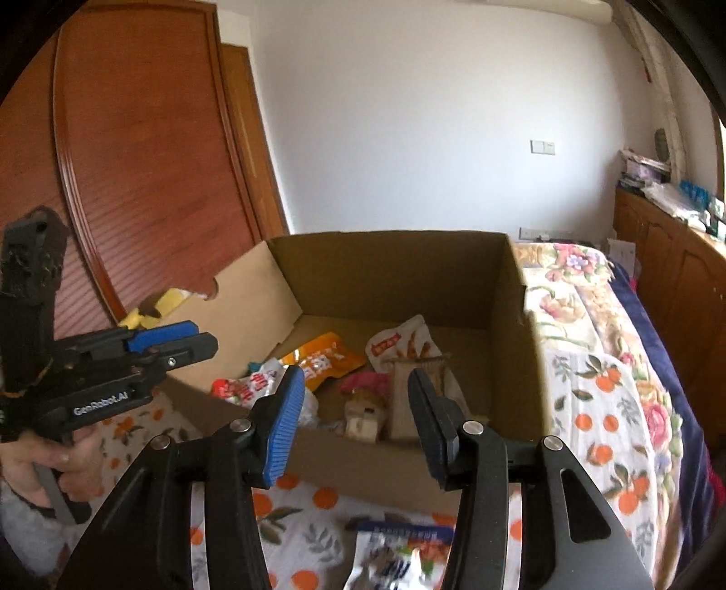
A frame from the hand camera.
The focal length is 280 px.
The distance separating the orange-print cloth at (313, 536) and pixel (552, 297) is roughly 90 cm.
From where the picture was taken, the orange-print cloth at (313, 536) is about 15 cm away.
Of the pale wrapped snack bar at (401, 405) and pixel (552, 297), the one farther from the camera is pixel (552, 297).
